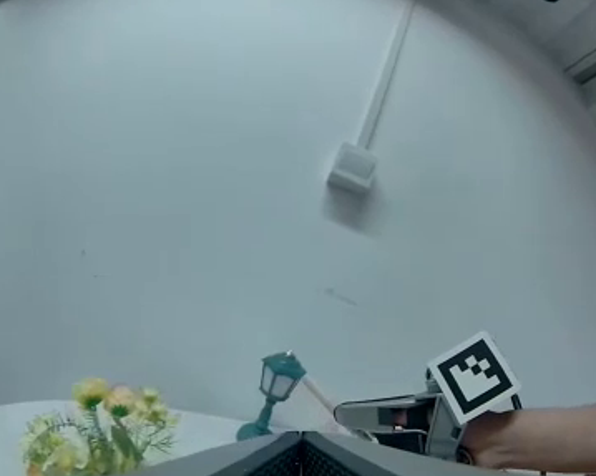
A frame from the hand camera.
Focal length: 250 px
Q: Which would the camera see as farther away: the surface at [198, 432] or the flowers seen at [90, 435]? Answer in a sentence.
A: The surface at [198, 432] is deeper.
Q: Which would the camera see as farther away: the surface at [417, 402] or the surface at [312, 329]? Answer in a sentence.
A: The surface at [312, 329] is deeper.
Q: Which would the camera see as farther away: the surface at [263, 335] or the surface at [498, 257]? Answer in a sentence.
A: The surface at [498, 257] is deeper.
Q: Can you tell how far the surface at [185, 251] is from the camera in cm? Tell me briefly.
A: Around 50.1 centimeters.
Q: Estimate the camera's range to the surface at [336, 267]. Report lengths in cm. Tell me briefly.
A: Estimated at 52.7 centimeters.
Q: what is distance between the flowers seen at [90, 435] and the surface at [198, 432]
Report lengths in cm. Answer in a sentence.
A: They're about 24.4 centimeters apart.
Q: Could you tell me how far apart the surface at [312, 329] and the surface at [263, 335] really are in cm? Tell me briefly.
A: Close to 10.6 centimeters.
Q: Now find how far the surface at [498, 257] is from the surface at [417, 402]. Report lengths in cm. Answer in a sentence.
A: I'd say 58.8 centimeters.
